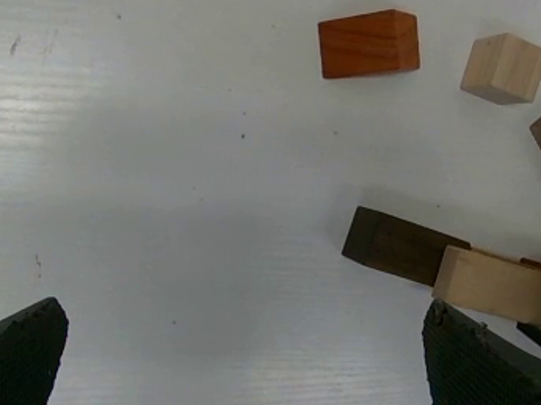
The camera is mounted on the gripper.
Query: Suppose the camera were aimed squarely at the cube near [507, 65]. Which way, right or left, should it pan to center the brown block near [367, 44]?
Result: Left.
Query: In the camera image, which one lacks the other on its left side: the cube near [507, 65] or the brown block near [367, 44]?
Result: The brown block.
